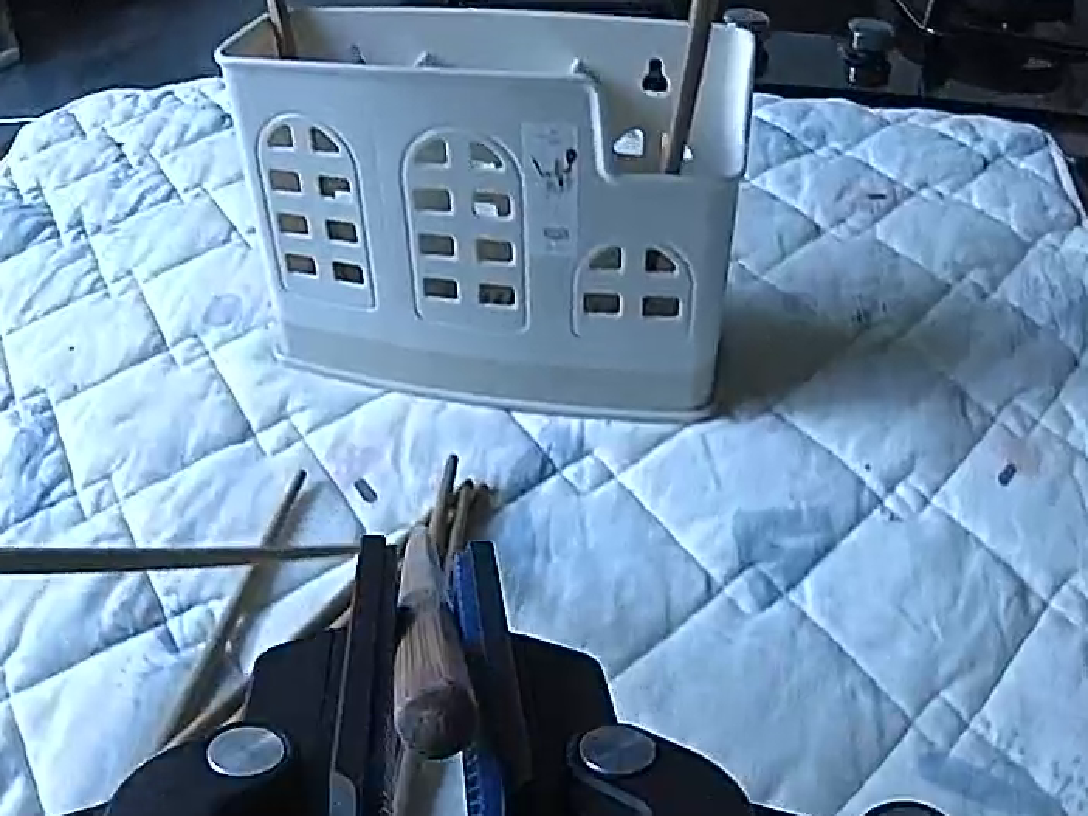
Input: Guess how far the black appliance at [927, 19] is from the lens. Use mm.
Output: The camera is 741 mm from the black appliance at [927, 19].
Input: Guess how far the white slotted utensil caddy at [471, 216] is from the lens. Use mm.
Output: The camera is 340 mm from the white slotted utensil caddy at [471, 216].
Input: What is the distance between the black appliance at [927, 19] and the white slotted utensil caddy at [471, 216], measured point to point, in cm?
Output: Roughly 64.7 cm in a straight line.
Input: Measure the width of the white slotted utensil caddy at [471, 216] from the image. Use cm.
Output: Best guess: 18.3 cm.
